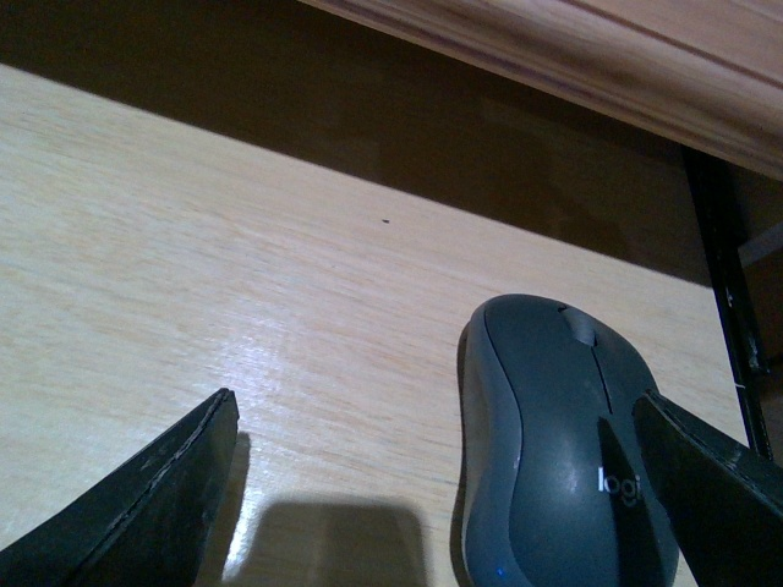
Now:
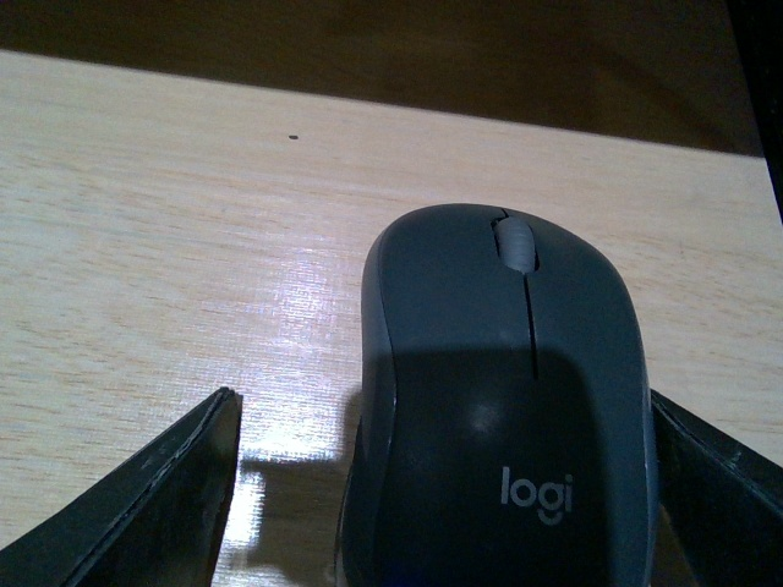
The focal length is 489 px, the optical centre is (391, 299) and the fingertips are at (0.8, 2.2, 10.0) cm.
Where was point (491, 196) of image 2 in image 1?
[525, 287]
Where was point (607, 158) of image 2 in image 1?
[605, 272]
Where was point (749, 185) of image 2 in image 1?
[702, 307]
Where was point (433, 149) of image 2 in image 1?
[484, 247]
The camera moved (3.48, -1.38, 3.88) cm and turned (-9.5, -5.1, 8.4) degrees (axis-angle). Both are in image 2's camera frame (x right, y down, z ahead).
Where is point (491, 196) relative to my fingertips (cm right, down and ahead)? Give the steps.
In image 1: (525, 287)
Lens distortion: small
Without the rotation = (525, 287) rotated by (9.5, 5.1, -8.4) degrees = (567, 179)
Shift in x = 567 - 491 = 76 px
Pixels from centre = 567 - 391 = 176 px
Depth = (focal length * move right - pixels from centre * move ahead) / shift = (489 * 3.48 - 176 * 3.88) / 76 = (1701.72 - 682.88) / 76 = 1018.84 / 76 = 13.4 cm
Right of the camera = (x - centre x) * depth / focal length = (491 - 391) * 13.4 / 489 = 2.7 cm
Down from the camera = (y - centre y) * depth / focal length = (196 - 299) * 13.4 / 489 = -2.8 cm
From the fingertips = (right, down, depth) - fingertips = (2.7, -2.8, 13.4) - (0.8, 2.2, 10.0) = (1.9, -5.0, 3.4) cm
Would closing now pinch that exact spot? no
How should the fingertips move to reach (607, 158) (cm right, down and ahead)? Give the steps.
In image 1: (605, 272)
Lens distortion: small
Without the rotation = (605, 272) rotated by (9.5, 5.1, -8.4) degrees = (653, 149)
Shift in x = 653 - 607 = 46 px
Pixels from centre = 653 - 391 = 262 px
Depth = (focal length * move right - pixels from centre * move ahead) / shift = (489 * 3.48 - 262 * 3.88) / 46 = (1701.72 - 1016.56) / 46 = 685.16 / 46 = 14.9 cm
Right of the camera = (x - centre x) * depth / focal length = (607 - 391) * 14.9 / 489 = 6.6 cm
Down from the camera = (y - centre y) * depth / focal length = (158 - 299) * 14.9 / 489 = -4.3 cm
From the fingertips = (right, down, depth) - fingertips = (6.6, -4.3, 14.9) - (0.8, 2.2, 10.0) = (5.8, -6.5, 4.9) cm
Would closing now pinch that exact spot? no
